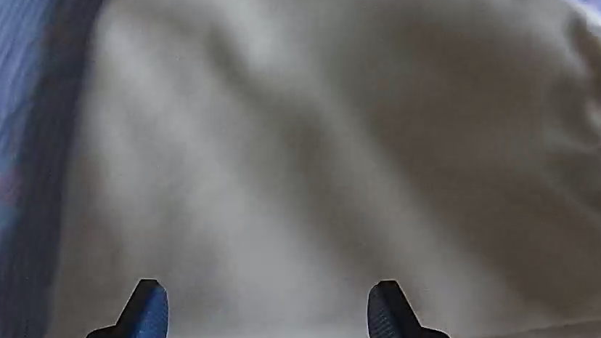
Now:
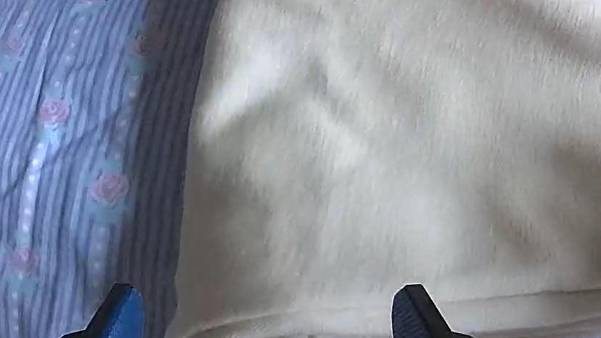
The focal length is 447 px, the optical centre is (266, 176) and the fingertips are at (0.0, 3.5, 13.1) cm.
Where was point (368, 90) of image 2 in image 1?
[263, 107]
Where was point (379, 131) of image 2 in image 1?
[271, 153]
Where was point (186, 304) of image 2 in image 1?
[62, 316]
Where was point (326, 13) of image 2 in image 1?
[229, 20]
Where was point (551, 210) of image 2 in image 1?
[447, 249]
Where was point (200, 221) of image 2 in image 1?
[82, 232]
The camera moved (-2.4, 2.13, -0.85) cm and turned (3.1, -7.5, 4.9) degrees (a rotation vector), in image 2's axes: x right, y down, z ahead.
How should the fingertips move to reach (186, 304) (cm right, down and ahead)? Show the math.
In image 1: (62, 316)
Lens distortion: too large to triangulate
Depth ≈ 16.9 cm
Right of the camera ≈ -3.2 cm
Down from the camera ≈ 5.0 cm
From the fingertips = (right, down, depth) - fingertips = (-3.2, 5.0, 16.9) - (0.0, 3.5, 13.1) = (-3.2, 1.5, 3.8) cm
Between the fingers? no
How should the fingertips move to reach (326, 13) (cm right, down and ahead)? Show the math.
In image 1: (229, 20)
Lens distortion: too large to triangulate
Depth ≈ 19.1 cm
Right of the camera ≈ 2.7 cm
Down from the camera ≈ -7.3 cm
From the fingertips = (right, down, depth) - fingertips = (2.7, -7.3, 19.1) - (0.0, 3.5, 13.1) = (2.7, -10.8, 6.0) cm
Between the fingers? no
